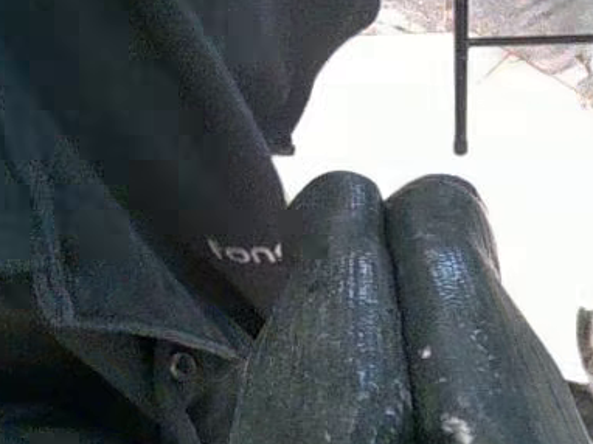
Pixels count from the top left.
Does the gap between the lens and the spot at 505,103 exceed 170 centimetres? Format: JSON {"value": false}
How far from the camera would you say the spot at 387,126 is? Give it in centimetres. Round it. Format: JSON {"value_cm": 101}
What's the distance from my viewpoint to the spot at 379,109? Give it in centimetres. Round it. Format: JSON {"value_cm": 103}
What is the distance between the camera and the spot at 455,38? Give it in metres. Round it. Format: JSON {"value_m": 0.89}
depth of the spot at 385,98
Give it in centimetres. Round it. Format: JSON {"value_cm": 104}
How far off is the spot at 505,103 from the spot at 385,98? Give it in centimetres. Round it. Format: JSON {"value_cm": 20}
